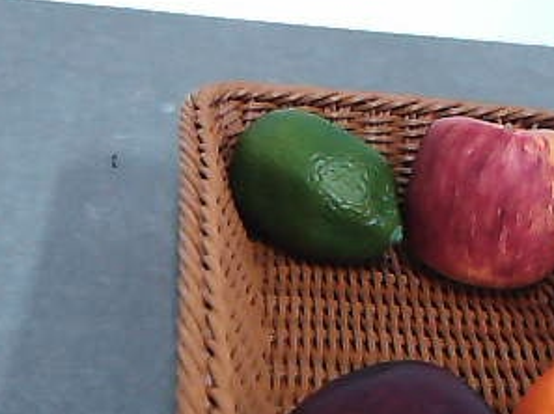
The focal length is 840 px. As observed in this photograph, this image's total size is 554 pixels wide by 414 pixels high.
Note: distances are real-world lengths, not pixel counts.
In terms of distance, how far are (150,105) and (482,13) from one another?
343mm

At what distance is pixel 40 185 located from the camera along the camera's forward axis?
429mm

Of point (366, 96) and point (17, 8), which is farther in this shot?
point (17, 8)

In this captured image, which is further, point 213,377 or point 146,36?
point 146,36

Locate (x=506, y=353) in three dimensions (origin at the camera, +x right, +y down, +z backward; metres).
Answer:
(0.091, 0.058, -0.337)

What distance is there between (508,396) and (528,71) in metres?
0.437

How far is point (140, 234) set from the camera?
400 mm

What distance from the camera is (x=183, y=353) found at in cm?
22.9

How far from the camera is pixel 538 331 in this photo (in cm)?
35.3

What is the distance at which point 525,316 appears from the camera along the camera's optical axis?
362 mm

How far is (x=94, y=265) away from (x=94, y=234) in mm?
27

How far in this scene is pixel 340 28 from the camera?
74.0cm

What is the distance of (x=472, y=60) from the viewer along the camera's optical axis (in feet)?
2.323

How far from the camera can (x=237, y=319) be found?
0.892 feet

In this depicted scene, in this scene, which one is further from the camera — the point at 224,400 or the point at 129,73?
the point at 129,73

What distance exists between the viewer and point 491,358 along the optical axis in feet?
1.094

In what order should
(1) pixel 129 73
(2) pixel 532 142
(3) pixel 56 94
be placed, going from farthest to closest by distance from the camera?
(1) pixel 129 73, (3) pixel 56 94, (2) pixel 532 142

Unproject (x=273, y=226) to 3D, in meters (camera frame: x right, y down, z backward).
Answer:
(-0.002, 0.009, -0.367)

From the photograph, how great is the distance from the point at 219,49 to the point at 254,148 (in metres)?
0.306

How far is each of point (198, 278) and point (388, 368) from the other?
68 millimetres

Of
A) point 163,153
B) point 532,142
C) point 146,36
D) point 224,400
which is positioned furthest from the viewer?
point 146,36

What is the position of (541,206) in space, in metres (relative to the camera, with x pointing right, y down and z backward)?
(0.103, 0.000, -0.338)
